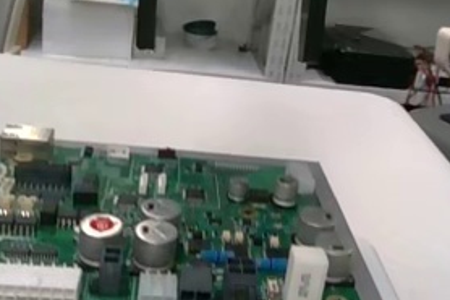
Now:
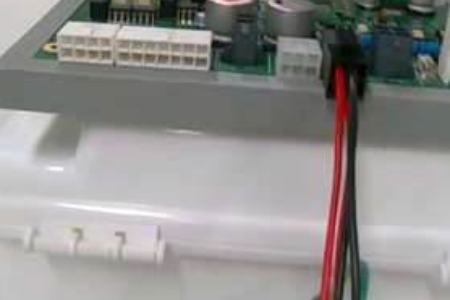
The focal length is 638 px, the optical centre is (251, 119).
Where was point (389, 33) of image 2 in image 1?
[238, 269]
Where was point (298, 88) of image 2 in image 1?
out of view
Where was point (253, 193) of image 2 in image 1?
out of view
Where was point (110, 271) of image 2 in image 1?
out of view
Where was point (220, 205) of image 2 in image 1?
out of view
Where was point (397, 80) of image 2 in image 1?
out of view
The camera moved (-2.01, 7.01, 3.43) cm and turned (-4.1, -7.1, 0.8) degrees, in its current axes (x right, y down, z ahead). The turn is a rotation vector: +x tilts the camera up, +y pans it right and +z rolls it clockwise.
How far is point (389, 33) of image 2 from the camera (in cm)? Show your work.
In image 1: (238, 269)
Lens distortion: small
Corrected for the turn = (238, 269) rotated by (4.1, 7.1, -0.8) degrees = (319, 222)
Disparity in y = 222 − 33 = 189 px
Pixels from centre = 222 − 119 = 103 px
Depth = (focal length × move down − pixels from centre × move ahead) ÷ disparity = (638 × 7.01 − 103 × 3.43) ÷ 189 = (4472.38 − 353.29) ÷ 189 = 4119.09 ÷ 189 = 21.8 cm
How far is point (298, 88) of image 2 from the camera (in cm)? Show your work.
In image 1: out of view, so can't triangulate
Depth ≈ 20.5 cm
